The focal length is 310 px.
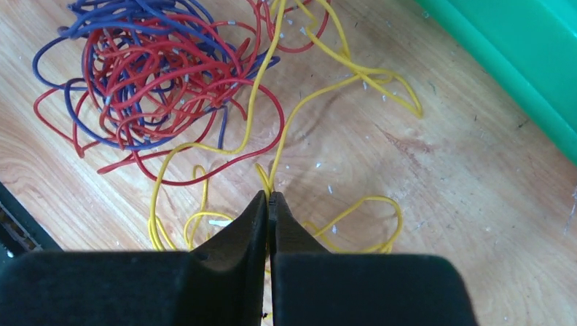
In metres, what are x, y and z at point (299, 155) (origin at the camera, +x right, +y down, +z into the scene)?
(0.005, -0.004, 0.163)

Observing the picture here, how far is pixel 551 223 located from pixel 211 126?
170mm

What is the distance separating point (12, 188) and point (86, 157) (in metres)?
0.072

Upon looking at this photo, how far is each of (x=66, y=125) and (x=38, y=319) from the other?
0.689 feet

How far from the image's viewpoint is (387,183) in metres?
0.155

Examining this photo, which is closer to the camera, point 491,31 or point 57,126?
point 491,31

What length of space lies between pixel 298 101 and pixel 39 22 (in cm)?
17.5

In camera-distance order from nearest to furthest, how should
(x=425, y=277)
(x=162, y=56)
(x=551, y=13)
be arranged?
(x=425, y=277) → (x=551, y=13) → (x=162, y=56)

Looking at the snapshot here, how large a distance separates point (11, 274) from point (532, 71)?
13.8 centimetres

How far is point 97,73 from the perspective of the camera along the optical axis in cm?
12.9

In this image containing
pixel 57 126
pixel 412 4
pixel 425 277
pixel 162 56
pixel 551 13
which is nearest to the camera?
pixel 425 277

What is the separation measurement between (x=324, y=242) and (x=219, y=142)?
3.08 inches

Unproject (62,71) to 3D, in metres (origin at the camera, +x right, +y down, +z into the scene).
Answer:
(-0.143, -0.058, 0.193)

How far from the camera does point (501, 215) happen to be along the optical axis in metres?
0.145

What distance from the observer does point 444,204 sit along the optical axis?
0.150m

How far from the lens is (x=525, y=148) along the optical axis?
0.139 meters

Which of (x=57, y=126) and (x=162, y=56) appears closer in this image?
(x=162, y=56)

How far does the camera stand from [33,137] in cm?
20.6

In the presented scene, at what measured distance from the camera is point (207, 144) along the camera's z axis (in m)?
0.176

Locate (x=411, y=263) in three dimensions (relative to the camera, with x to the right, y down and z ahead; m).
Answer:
(0.013, 0.011, 0.034)

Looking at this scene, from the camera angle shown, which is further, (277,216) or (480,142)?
(480,142)

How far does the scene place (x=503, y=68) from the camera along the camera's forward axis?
0.109m

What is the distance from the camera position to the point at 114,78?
0.118 meters
